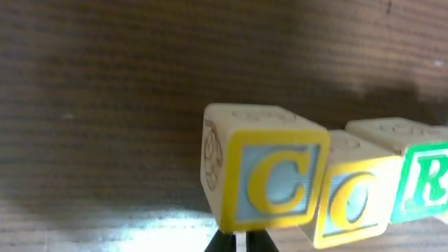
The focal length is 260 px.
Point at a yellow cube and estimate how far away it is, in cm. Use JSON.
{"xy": [266, 147], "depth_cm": 6.5}
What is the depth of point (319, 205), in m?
0.077
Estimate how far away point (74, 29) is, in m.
0.070
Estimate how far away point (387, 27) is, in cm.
9.9
